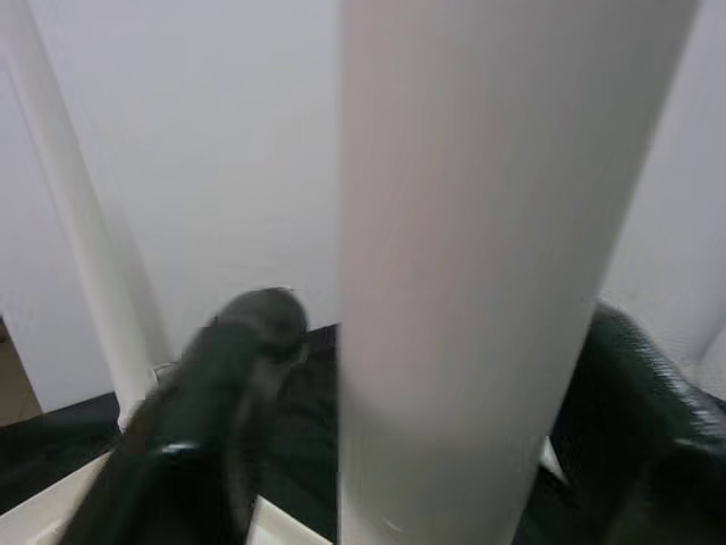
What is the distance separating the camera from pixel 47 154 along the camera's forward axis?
34.5 cm

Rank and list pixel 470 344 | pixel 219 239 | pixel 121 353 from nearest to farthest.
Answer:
pixel 470 344
pixel 121 353
pixel 219 239

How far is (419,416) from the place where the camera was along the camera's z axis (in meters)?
0.065

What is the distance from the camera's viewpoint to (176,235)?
54.3 centimetres

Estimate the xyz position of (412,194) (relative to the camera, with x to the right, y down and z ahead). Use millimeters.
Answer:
(5, -9, 54)

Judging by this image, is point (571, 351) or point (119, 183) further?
point (119, 183)

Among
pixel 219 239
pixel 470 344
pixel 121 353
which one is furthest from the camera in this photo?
pixel 219 239

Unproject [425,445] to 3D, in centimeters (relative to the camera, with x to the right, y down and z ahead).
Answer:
(0.8, 2.5, 6.7)

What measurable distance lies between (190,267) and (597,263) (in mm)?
563

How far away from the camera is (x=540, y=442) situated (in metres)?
0.073

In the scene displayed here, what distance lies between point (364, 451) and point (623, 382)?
0.130 ft

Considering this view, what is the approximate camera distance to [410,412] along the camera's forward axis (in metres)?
0.065

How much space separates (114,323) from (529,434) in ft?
1.351

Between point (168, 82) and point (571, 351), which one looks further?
point (168, 82)

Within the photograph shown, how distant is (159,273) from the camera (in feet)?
1.805

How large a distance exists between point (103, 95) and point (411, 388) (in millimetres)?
524

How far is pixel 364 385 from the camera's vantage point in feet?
0.220

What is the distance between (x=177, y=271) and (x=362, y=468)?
1.761 ft

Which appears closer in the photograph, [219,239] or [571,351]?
[571,351]

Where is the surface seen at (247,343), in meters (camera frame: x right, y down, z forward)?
(-0.019, 0.011, 0.073)

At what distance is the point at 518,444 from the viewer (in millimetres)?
69

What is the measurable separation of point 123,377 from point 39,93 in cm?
23.7

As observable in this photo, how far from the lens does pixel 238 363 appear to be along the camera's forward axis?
0.068 m
